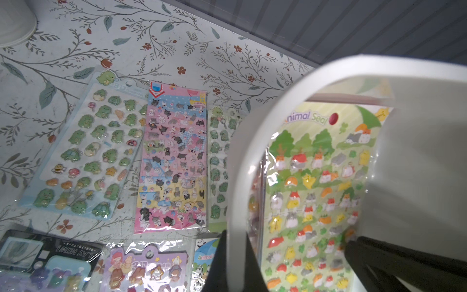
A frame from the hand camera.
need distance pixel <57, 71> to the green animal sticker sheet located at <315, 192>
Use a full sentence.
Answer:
The real-world distance between pixel <57, 71> and the green animal sticker sheet located at <315, 192> is approximately 361 mm.
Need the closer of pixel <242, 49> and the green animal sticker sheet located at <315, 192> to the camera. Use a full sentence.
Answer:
In this photo, of pixel <242, 49> and the green animal sticker sheet located at <315, 192>, the one closer to the camera is the green animal sticker sheet located at <315, 192>.
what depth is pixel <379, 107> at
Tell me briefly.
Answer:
Pixel <379, 107> sits 116 mm from the camera.
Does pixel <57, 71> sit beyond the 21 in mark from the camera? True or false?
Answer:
false
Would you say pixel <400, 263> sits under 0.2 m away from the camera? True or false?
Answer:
true
